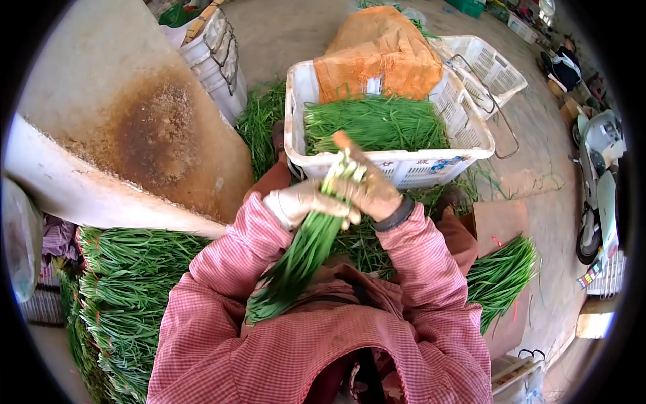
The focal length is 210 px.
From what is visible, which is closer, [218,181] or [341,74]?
[218,181]

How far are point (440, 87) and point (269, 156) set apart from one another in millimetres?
847

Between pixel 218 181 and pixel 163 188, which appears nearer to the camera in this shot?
pixel 163 188

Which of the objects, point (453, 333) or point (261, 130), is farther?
point (261, 130)

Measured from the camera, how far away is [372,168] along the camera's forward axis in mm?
262

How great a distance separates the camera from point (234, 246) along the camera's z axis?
279mm

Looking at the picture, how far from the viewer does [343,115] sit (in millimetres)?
774

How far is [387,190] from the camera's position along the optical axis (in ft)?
0.824

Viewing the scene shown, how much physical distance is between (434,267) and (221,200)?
0.540m

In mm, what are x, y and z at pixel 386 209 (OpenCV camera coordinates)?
(86, 6, 248)

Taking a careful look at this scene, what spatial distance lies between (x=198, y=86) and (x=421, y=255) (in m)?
0.674

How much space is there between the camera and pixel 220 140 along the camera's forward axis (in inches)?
22.13

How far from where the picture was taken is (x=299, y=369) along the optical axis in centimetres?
17.1

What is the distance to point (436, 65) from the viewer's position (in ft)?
1.920

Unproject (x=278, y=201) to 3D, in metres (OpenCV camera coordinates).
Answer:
(-0.052, -0.004, 0.273)

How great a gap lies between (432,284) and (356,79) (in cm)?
77.9

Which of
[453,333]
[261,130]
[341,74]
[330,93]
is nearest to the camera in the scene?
[453,333]

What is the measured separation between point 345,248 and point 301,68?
727mm

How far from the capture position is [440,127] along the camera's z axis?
72.4 cm

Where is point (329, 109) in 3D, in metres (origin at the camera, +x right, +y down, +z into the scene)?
(0.049, -0.390, 0.790)

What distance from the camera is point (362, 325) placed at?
199 mm

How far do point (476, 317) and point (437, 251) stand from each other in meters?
0.131

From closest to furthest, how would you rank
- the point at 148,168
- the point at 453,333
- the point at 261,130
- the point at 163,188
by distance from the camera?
the point at 453,333
the point at 148,168
the point at 163,188
the point at 261,130
